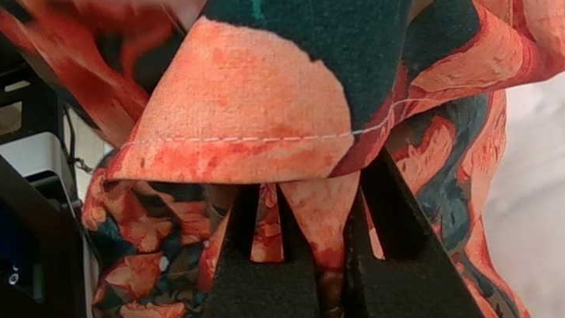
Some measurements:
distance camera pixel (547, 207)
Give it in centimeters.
35.7
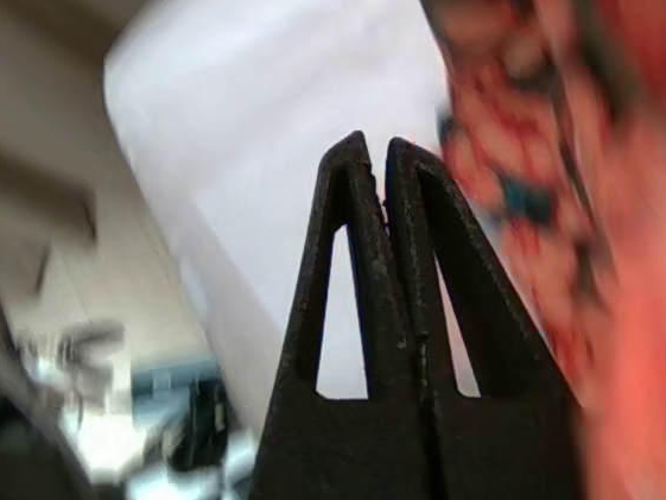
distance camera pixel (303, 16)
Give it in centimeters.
74.3
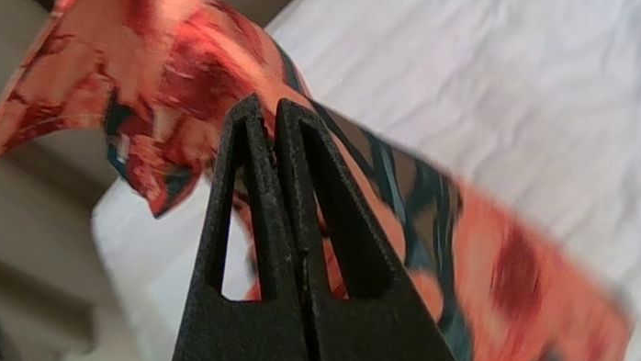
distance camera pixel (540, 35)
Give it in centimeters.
78.6
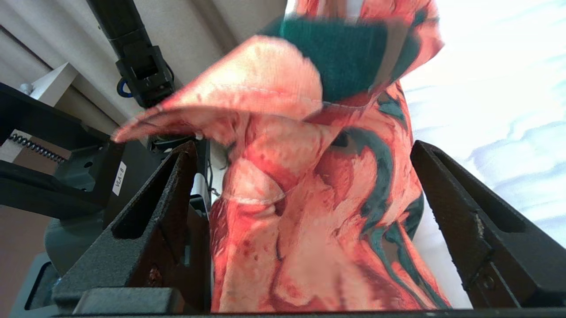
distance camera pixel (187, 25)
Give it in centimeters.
96.6
